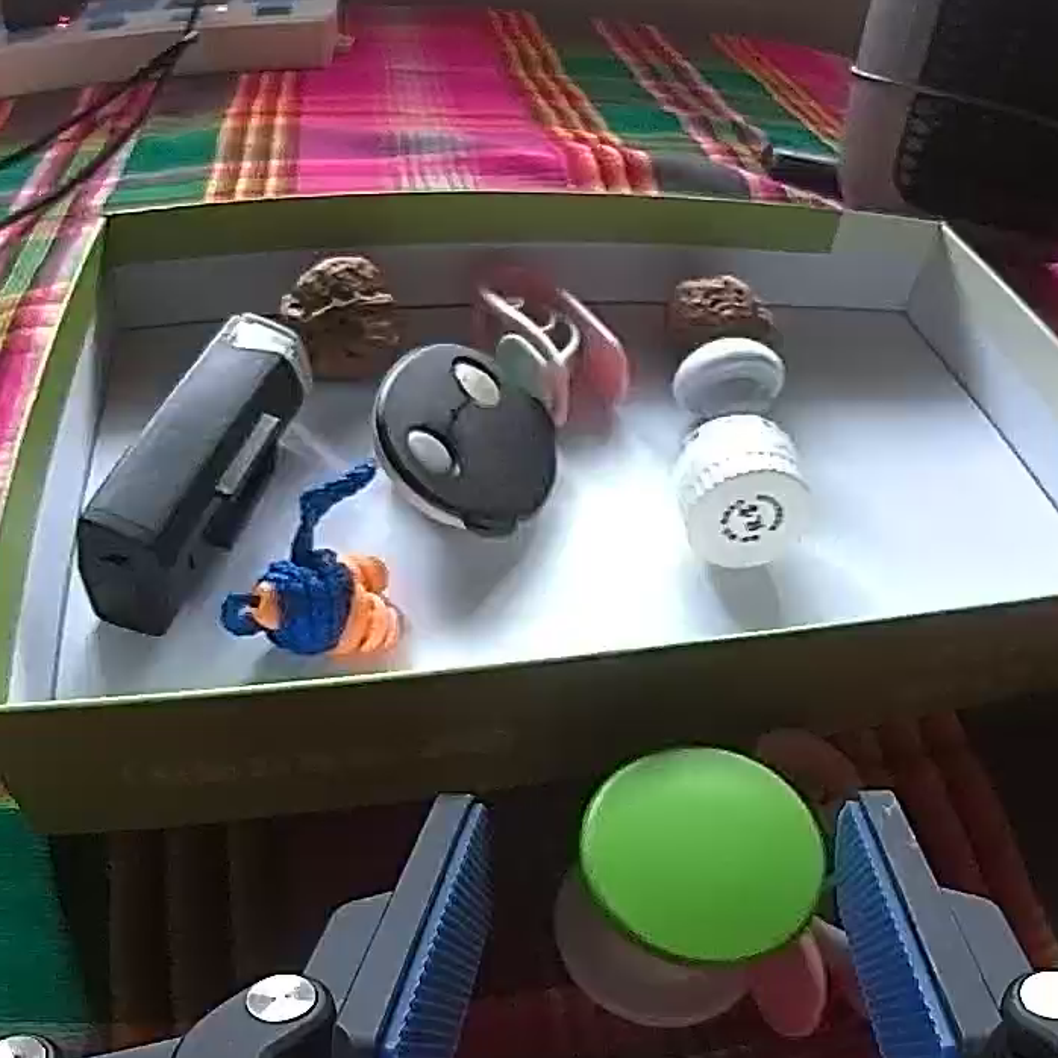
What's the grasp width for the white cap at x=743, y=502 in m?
roughly 0.024 meters
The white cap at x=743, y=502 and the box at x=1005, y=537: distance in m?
roughly 0.081 meters
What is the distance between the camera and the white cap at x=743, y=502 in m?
roughly 0.180 meters
